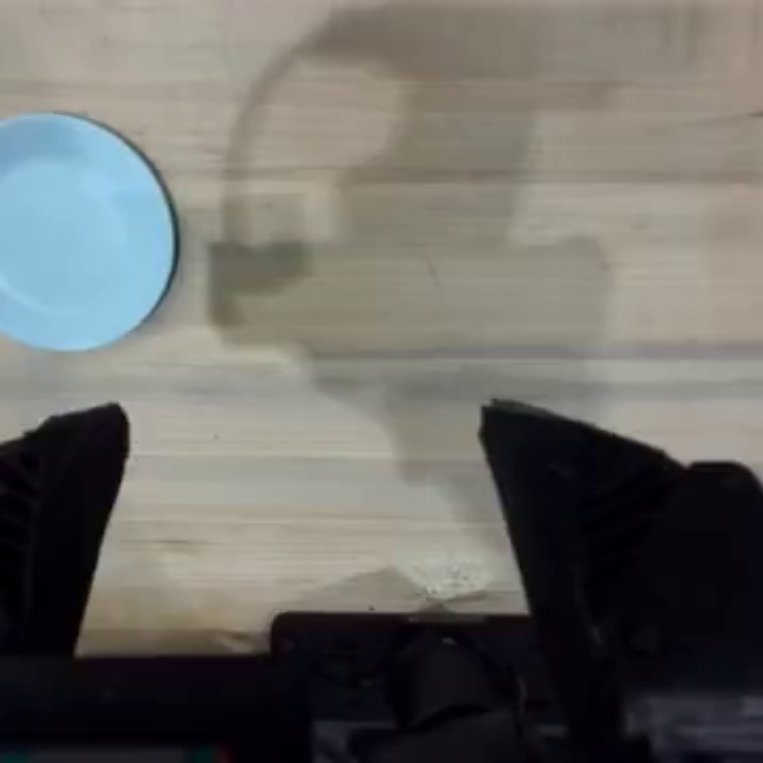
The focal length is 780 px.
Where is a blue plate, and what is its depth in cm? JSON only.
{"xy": [56, 229], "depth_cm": 37.8}
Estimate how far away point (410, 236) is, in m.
0.380
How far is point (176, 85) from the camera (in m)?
0.361
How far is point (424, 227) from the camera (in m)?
0.378
